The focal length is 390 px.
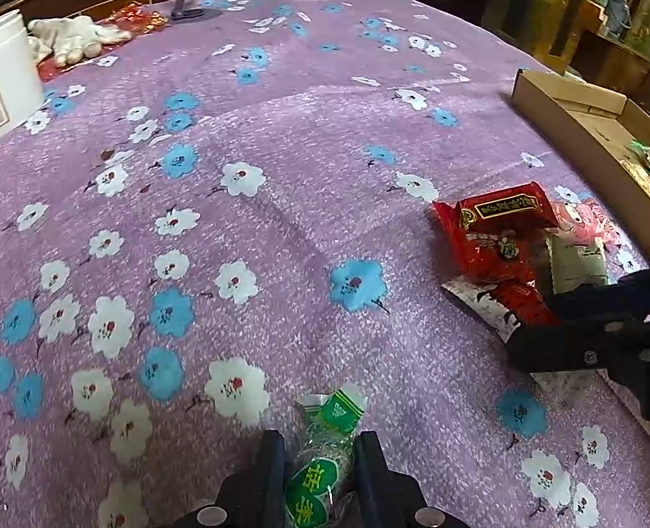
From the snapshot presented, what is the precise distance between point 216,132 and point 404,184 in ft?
0.381

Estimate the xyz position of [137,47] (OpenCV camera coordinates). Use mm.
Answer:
(-201, -254, 350)

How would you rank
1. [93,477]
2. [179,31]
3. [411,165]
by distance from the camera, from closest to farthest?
[93,477], [411,165], [179,31]

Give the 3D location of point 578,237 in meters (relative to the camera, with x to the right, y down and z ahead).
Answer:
(0.142, -0.022, 0.185)

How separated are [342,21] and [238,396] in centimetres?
45.5

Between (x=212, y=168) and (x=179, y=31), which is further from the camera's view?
(x=179, y=31)

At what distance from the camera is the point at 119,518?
0.309ft

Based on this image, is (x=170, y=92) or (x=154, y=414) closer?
(x=154, y=414)

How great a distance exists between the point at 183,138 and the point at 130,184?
0.046 metres

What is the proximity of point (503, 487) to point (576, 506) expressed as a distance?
0.038 metres

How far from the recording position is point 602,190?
24.9cm

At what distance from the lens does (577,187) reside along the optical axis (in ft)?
0.822

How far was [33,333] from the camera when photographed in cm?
13.4

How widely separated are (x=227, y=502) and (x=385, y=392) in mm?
74

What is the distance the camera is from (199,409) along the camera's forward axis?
4.86 inches

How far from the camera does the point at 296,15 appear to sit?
40.0 cm

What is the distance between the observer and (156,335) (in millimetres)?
140

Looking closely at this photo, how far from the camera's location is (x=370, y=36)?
1.307 ft

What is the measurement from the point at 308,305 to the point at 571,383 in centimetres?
12.4

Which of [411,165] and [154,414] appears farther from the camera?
[411,165]

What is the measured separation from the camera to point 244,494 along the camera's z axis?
80mm

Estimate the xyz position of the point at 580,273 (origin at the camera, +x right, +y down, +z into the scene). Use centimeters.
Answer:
(13.0, -0.1, 16.8)

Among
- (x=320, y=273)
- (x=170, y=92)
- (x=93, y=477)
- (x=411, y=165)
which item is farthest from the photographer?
(x=170, y=92)
